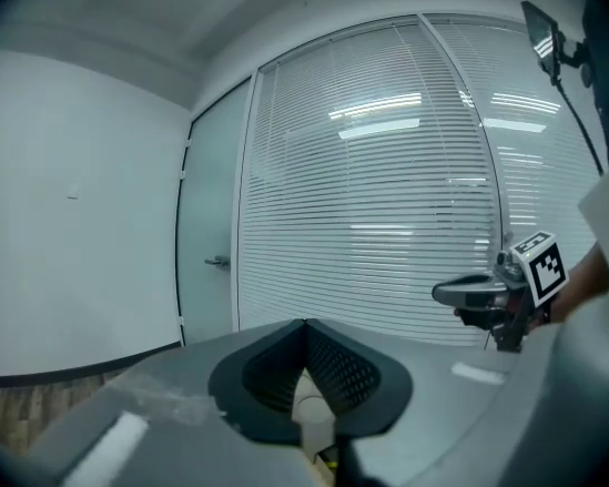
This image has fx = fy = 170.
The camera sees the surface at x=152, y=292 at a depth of 103.5 cm.
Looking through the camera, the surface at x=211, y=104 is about 100.9 cm away.
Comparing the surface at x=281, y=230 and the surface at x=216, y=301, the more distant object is the surface at x=216, y=301.
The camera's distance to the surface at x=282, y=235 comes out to 70.4 cm.
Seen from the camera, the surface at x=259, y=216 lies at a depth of 75.8 cm.
